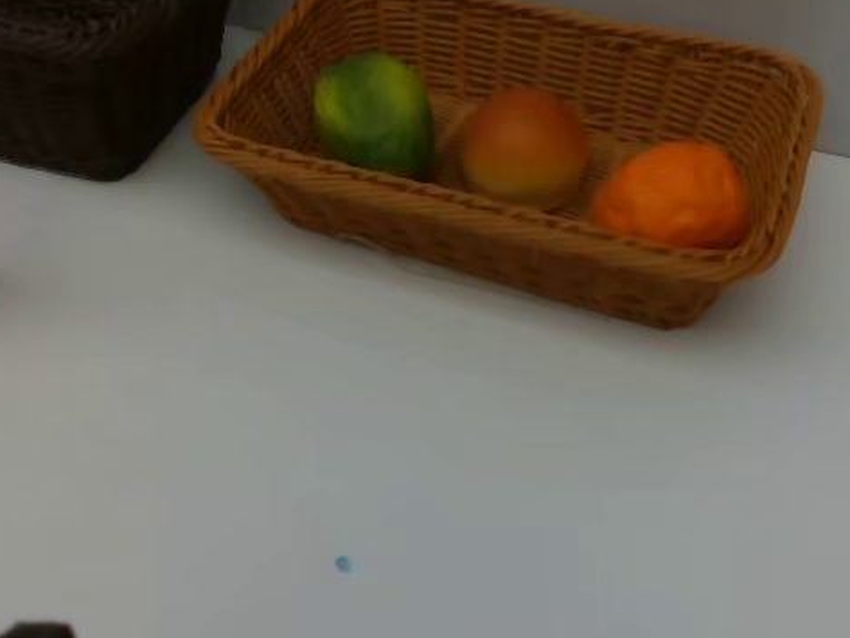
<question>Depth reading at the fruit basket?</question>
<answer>520 mm or so.</answer>
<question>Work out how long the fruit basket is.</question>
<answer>Probably 281 mm.</answer>
